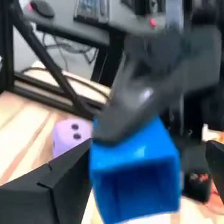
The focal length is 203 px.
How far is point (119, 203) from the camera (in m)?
0.086
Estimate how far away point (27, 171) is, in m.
0.426
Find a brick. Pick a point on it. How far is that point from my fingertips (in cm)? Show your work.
Where the fingertips would meet: at (153, 147), depth ~ 10.9 cm
Brick: at (133, 162), depth ~ 7.5 cm
Ahead = object depth - fingertip depth = 7.5 - 10.9 = -3.4 cm
Right of the fingertips ~ -1.0 cm
Down from the fingertips ~ 0.0 cm
Distance = sqrt(ahead**2 + right**2 + down**2) = sqrt((-3.4)**2 + (-1.0)**2 + 0.0**2) = 3.5 cm
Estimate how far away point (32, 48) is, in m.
0.461
